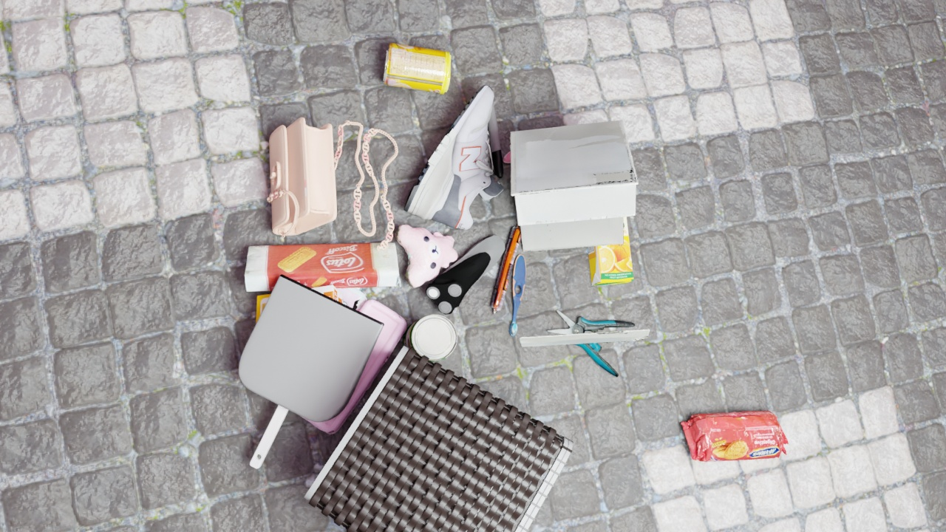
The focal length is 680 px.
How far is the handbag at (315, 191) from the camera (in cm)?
104.4
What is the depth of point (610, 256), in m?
1.10
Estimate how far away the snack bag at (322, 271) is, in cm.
101.4
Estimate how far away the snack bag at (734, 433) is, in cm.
110.0
